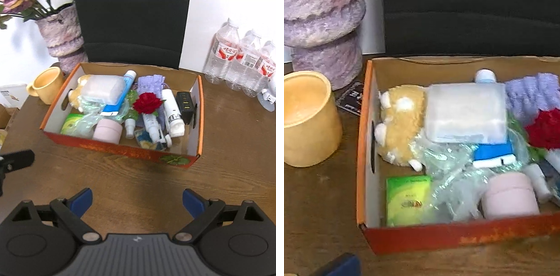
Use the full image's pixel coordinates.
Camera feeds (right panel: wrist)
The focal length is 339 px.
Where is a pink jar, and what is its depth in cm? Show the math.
Location: (511, 195)
Endpoints: (481, 198), (534, 192)
Apparent span = √((534 - 481)² + (198 - 192)²) = 53 px
Real span ≈ 5.1 cm
Depth = focal length · real span / apparent span = 339 · 5.1 / 53 = 32.6 cm
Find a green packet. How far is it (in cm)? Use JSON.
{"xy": [409, 201], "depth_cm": 34.0}
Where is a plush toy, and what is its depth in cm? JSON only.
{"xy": [400, 126], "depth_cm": 35.3}
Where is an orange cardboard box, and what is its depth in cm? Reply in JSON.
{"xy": [508, 232], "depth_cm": 32.0}
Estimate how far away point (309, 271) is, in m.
0.307
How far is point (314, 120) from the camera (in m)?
0.331
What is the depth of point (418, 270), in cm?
32.1
